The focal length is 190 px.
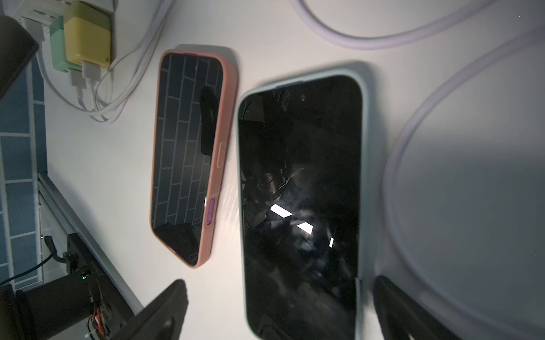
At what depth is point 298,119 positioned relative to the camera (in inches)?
3.74

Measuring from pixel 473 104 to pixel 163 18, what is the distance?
0.675ft

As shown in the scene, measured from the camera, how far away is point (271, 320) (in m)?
0.114

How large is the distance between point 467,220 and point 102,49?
29.7cm

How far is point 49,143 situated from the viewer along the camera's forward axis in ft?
1.084

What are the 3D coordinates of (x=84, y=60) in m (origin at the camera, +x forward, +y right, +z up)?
(0.179, -0.179, 0.102)

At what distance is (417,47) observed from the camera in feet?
0.253

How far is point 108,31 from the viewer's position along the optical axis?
0.185 meters

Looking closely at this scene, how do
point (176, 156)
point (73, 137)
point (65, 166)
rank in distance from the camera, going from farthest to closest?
point (65, 166)
point (73, 137)
point (176, 156)

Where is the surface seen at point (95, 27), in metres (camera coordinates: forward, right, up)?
(0.177, -0.167, 0.129)

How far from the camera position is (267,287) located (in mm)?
113

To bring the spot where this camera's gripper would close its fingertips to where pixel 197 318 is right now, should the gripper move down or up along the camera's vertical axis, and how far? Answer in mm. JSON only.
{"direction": "down", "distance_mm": 68}

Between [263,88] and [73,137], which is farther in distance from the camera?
[73,137]

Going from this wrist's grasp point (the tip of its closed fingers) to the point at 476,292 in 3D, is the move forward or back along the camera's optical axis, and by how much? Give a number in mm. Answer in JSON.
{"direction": "back", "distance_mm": 20}

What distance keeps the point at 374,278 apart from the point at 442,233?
0.116 ft

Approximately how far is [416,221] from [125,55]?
10.31 inches

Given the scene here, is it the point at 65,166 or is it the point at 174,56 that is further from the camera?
the point at 65,166

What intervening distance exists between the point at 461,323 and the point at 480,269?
0.024 meters

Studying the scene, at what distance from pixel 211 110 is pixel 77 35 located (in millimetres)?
165

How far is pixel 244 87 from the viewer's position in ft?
0.397

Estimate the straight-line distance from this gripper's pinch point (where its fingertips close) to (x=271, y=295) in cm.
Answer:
2.3

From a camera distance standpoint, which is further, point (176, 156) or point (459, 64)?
point (176, 156)

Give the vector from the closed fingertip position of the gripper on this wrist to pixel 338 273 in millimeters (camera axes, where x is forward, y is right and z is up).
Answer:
(-3, 30, 7)

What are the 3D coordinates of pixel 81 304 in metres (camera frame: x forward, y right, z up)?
(0.251, -0.256, -0.158)

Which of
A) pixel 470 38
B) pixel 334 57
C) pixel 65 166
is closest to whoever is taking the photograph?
pixel 470 38

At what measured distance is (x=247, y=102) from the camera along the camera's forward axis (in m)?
0.109

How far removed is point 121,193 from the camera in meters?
0.220
